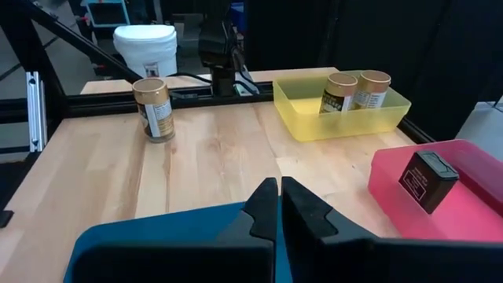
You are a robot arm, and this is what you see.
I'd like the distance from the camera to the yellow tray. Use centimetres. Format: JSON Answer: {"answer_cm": 49.5}
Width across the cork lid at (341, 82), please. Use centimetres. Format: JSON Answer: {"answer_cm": 5.4}
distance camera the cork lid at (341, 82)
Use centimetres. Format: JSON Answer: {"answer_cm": 48.5}
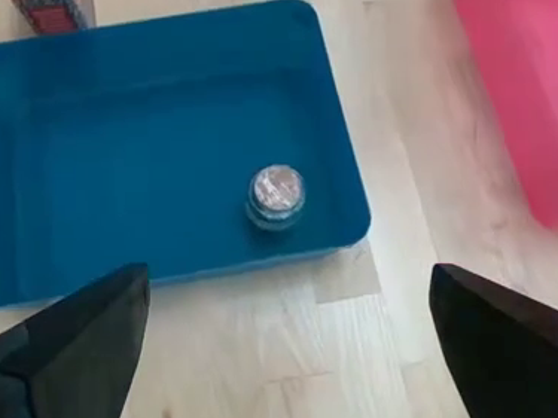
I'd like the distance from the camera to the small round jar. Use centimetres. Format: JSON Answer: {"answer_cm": 30.9}
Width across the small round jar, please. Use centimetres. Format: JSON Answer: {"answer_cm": 3.5}
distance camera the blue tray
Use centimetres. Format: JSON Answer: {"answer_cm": 39.2}
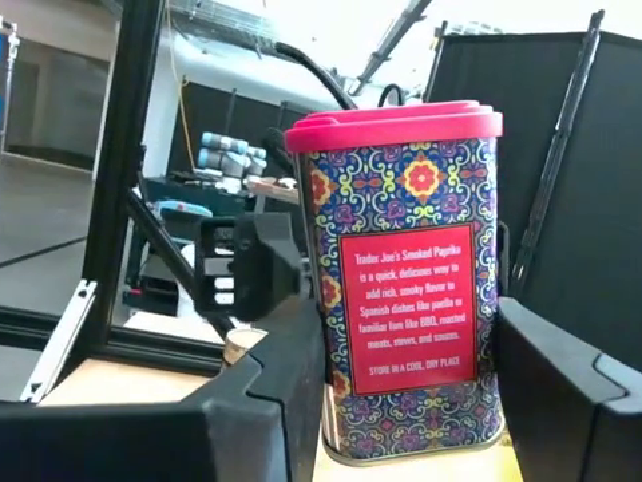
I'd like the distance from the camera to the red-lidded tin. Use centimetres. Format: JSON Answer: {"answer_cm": 9.0}
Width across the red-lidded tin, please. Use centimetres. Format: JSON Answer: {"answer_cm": 3.9}
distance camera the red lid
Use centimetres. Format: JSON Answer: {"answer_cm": 8.8}
